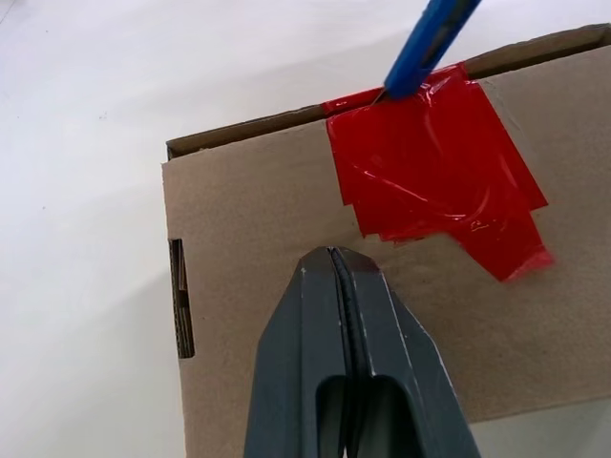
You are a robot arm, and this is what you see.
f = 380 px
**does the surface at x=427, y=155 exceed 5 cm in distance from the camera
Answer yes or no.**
Yes.

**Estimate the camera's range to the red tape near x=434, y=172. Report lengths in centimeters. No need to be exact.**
About 10 cm.

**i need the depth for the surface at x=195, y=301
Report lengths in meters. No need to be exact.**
About 0.10 m.

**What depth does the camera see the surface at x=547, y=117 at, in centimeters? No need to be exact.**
About 11 cm.

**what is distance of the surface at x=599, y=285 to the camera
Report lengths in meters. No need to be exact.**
About 0.09 m.

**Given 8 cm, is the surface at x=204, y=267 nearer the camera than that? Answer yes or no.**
No.

